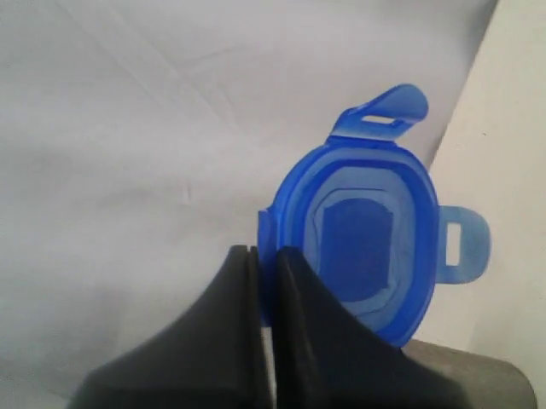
### Checking: how far is the blue lid at pixel [367, 230] from my camera right now?
[A] 33 cm [B] 15 cm [C] 22 cm [D] 48 cm
B

### Determine the distance from the blue lid at pixel [367, 230] to the surface at [199, 312].
[A] 13 cm [B] 6 cm [C] 9 cm [D] 4 cm
C

### What is the distance between the surface at [506, 57] and the surface at [88, 313], measured point to point?
[A] 36 cm [B] 25 cm [C] 50 cm
C

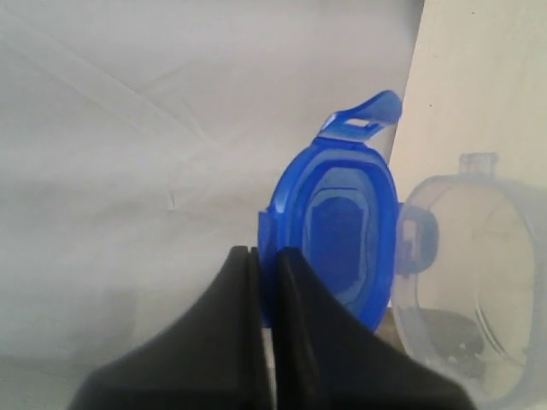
### Checking: how far is the surface at [470, 330] from my camera right now?
[A] 37 cm [B] 17 cm
A

### Determine the distance from the surface at [470, 330] to the surface at [531, 34].
[A] 25 cm [B] 52 cm
A

### What is the distance between the surface at [425, 66] and the surface at [72, 85], measured point to point?
[A] 19 cm [B] 39 cm
B

